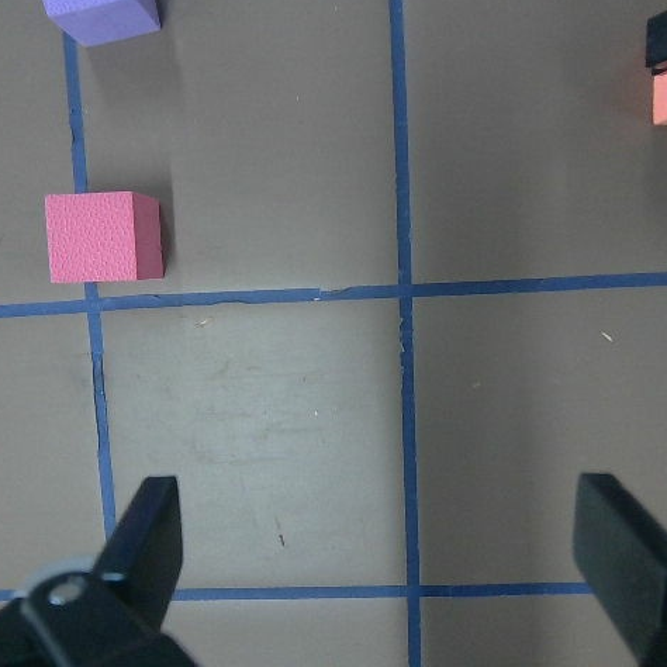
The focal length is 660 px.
Prompt: Were the photo reflected across its vertical midline, where would the pinkish-red block at <103, 237> end up, left or right?
Response: Right.

Prompt: Measuring x from the photo's centre, increasing to the right, is the purple block at <97, 18>'s horizontal error negative or positive?
Response: Negative.

Prompt: If you index the photo as a matrix with rows counted from the top, does the pinkish-red block at <103, 237> sit in an earlier row than the purple block at <97, 18>?
Response: No.

